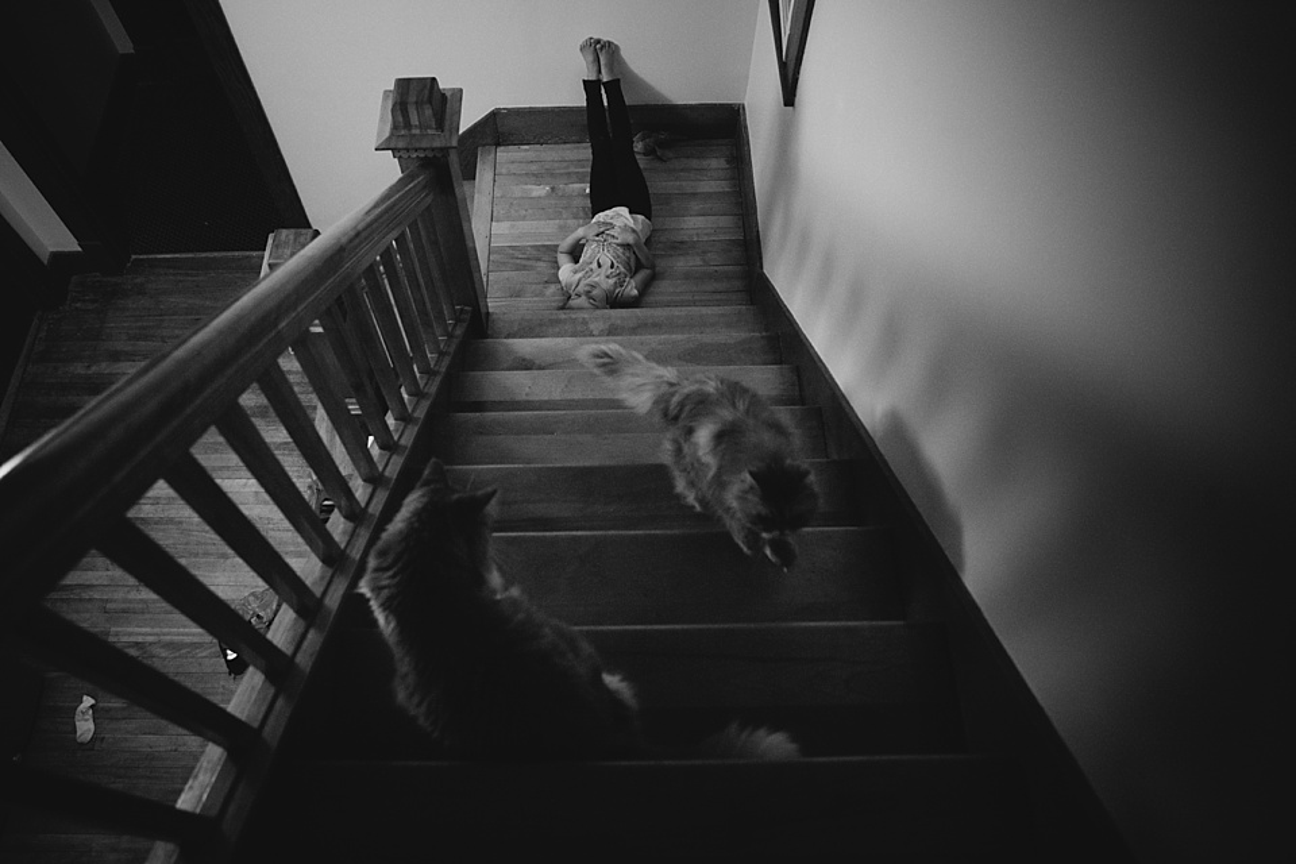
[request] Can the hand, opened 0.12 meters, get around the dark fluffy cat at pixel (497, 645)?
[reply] Nope
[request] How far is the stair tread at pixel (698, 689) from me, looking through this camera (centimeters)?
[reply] 110.1 centimeters
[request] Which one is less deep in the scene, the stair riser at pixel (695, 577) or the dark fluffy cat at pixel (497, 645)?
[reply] The dark fluffy cat
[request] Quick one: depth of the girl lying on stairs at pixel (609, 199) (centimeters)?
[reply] 281.0 centimeters
